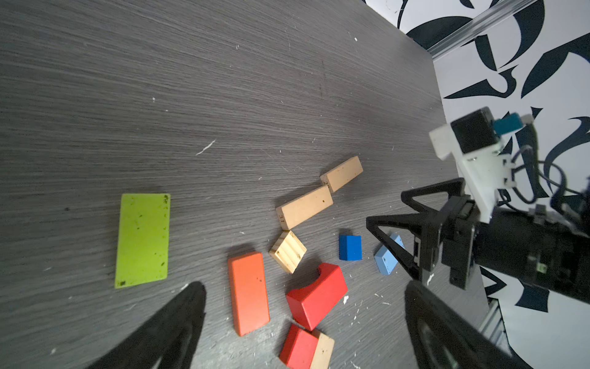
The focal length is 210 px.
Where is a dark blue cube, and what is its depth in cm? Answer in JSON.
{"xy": [351, 246], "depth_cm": 27.1}
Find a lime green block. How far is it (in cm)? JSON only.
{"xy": [144, 222], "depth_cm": 15.2}
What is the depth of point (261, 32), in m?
0.268
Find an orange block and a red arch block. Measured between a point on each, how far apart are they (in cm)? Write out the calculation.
Orange block: at (246, 265), depth ≈ 18.8 cm
Red arch block: at (312, 300), depth ≈ 20.6 cm
Offset in the image plane ≈ 7.3 cm
Depth offset = 20.6 - 18.8 = 1.8 cm
Distance = √(offset in the image plane² + depth offset²) = √(7.3² + 1.8²) = 7.5 cm
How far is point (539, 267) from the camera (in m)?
0.156
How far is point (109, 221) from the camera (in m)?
0.152
